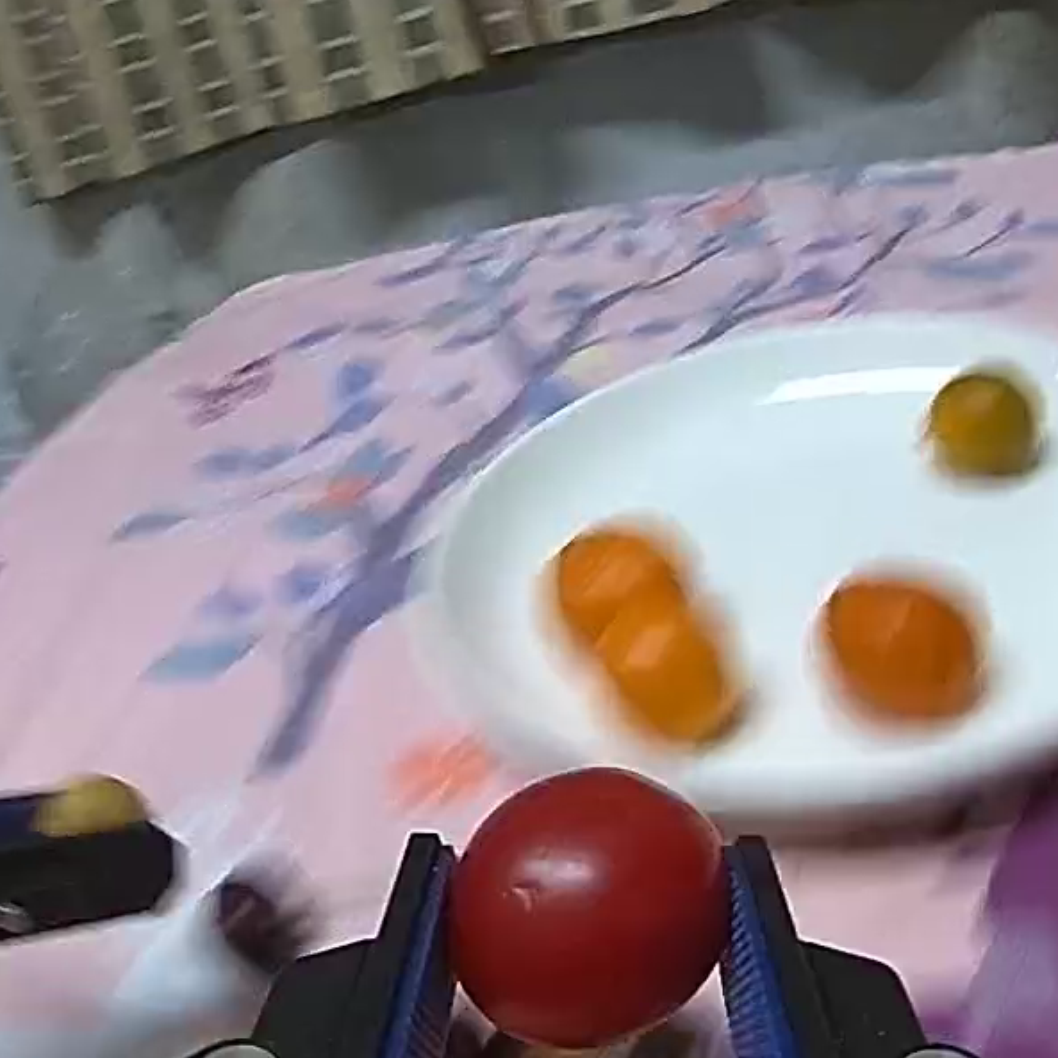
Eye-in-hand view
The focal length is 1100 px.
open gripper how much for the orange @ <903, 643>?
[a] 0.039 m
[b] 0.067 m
a

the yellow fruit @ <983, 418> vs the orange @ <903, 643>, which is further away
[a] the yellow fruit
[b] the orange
a

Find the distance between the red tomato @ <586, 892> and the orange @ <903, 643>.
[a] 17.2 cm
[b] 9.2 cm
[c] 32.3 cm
a

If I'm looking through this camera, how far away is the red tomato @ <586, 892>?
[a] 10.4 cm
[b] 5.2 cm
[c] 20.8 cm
a

